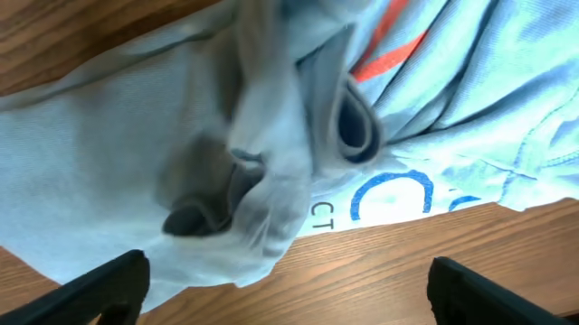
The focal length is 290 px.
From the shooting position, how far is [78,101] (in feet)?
0.432

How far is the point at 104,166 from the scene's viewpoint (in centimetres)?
14.4

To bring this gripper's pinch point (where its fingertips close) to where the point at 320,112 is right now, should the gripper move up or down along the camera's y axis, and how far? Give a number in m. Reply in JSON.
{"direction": "up", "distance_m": 0.055}

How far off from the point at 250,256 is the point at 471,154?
0.430 feet

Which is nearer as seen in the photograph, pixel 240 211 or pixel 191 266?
pixel 240 211

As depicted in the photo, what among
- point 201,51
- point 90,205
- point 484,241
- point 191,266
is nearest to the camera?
point 201,51

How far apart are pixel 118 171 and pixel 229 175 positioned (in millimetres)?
56

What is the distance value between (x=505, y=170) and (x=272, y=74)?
0.458 feet

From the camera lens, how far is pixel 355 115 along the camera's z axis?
0.124 metres

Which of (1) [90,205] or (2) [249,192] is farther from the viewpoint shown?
(1) [90,205]

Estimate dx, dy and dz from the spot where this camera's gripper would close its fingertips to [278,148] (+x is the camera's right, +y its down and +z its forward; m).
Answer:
(-0.004, -0.040, 0.026)

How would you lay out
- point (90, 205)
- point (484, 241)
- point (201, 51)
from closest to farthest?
point (201, 51), point (90, 205), point (484, 241)

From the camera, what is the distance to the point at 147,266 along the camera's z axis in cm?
9.7

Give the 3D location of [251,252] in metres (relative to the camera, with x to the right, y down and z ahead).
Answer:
(-0.019, 0.044, 0.146)

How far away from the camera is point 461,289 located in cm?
7.8

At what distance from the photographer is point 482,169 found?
6.44 inches

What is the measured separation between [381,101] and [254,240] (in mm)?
91

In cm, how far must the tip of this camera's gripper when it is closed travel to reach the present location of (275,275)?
15.5

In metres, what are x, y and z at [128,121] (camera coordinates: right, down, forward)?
(-0.076, -0.020, 0.137)

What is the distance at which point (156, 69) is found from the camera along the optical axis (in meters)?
0.129

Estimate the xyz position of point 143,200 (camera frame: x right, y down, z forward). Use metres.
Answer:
(-0.076, 0.020, 0.152)

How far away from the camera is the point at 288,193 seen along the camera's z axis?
5.36 inches

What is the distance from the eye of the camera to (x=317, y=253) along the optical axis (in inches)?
8.99

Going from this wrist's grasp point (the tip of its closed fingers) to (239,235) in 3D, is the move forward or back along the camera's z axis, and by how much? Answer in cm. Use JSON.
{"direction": "forward", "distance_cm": 4.1}

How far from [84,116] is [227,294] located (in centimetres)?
18.0
